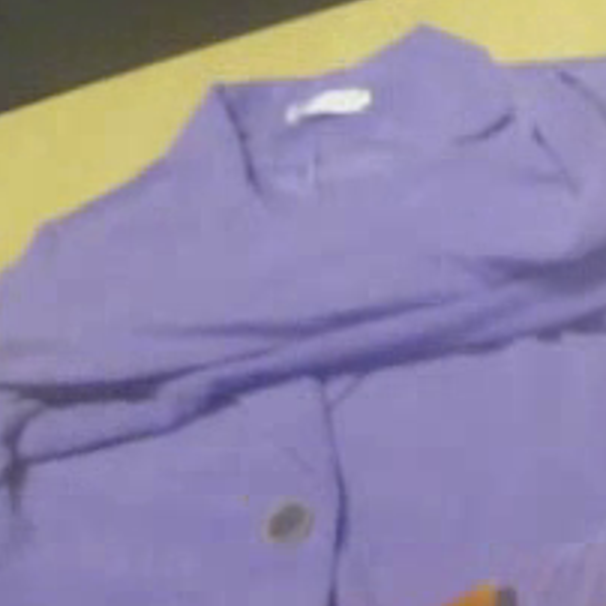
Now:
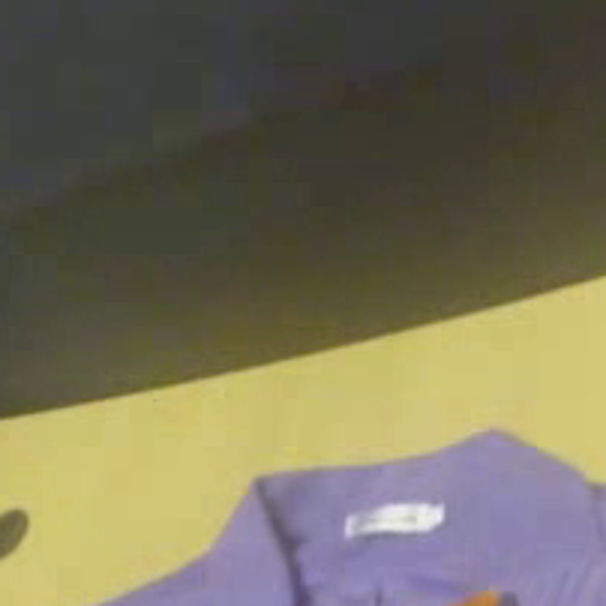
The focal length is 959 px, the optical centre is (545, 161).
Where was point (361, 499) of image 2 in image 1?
[300, 94]
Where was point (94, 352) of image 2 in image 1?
[44, 56]
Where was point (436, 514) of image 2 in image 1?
[365, 97]
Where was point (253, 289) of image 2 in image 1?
out of view
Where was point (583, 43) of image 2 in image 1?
out of view
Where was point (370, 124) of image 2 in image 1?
out of view
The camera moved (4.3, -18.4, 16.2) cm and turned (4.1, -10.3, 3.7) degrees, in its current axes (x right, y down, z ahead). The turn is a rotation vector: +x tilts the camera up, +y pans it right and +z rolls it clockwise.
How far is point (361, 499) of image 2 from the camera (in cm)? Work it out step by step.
In image 1: (300, 94)
Lens distortion: too large to triangulate
Depth ≈ 43.6 cm
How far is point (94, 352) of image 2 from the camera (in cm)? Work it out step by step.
In image 1: (44, 56)
Lens distortion: too large to triangulate
Depth ≈ 64.7 cm
